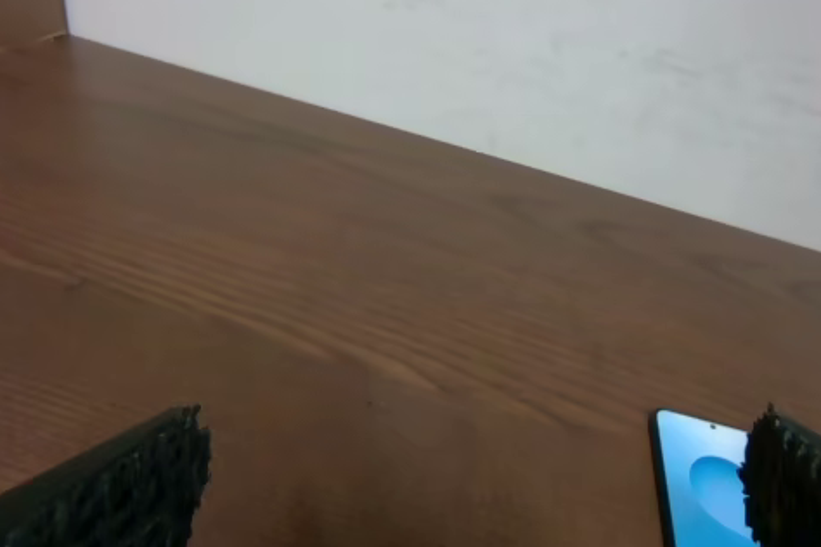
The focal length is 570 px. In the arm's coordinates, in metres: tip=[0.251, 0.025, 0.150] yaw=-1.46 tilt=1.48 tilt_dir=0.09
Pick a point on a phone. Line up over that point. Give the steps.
Phone: pixel (697, 444)
Where the gripper would land: below the picture
Error right in the picture ≈ 0.168 m
Error up in the picture ≈ 0.152 m
Picture right, in the arm's axes = (cos(yaw), sin(yaw)) = (cos(-1.46), sin(-1.46)) = (0.111, -0.994)
Picture up, in the arm's axes = (-sin(yaw), cos(yaw)) = (0.994, 0.111)
Move = error right * picture right + error up * picture up = 0.168 * (0.111, -0.994) + 0.152 * (0.994, 0.111) = (0.170, -0.150) m
Target = tip + move = (0.251, 0.025) + (0.170, -0.150) = (0.421, -0.125) m
Length of the move = sqrt(0.170^2 + (-0.150)^2) = 0.227 m
Lined up before moving (within 0.02 m)? 0.227 >= 0.02, so no
